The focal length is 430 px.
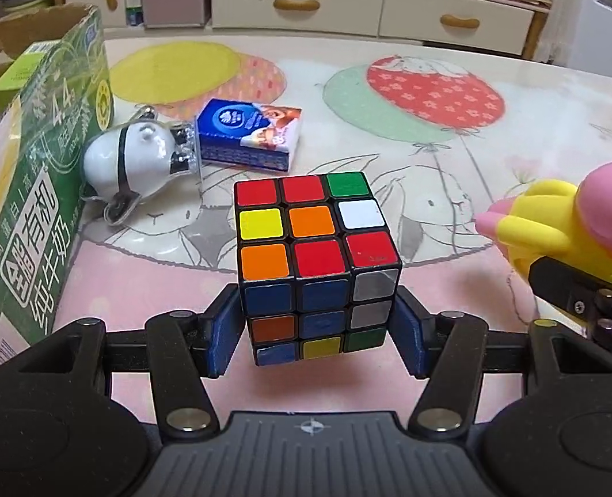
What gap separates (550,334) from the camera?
88 millimetres

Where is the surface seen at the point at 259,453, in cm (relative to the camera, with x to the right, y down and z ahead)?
(-0.7, 3.1, 5.9)

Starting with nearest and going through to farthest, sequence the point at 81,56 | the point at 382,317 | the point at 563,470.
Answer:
the point at 563,470, the point at 382,317, the point at 81,56

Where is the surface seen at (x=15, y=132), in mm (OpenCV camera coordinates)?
(-126, -46, 153)

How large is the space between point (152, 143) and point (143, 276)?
0.251 ft

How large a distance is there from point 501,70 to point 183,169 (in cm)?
38.0

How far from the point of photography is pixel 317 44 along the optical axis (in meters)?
0.44

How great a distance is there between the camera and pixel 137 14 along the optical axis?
114.9 cm

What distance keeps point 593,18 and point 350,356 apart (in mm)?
1470

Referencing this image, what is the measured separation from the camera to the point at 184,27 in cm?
118.1

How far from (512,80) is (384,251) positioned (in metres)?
0.40

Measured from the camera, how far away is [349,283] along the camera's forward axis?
128 millimetres

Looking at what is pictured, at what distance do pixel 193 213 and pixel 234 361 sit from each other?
0.10 meters

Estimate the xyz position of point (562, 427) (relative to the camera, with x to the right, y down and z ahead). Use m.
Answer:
(0.039, 0.029, 0.055)

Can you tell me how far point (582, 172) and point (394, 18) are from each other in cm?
106.7

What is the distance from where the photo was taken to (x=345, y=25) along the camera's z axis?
3.920 feet

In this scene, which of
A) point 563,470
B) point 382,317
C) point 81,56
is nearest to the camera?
point 563,470

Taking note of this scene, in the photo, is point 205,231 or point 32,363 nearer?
point 32,363

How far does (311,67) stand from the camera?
15.78 inches

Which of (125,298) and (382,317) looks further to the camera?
(125,298)

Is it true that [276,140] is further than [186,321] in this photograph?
Yes

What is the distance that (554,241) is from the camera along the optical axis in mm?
179

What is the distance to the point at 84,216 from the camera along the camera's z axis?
252 millimetres
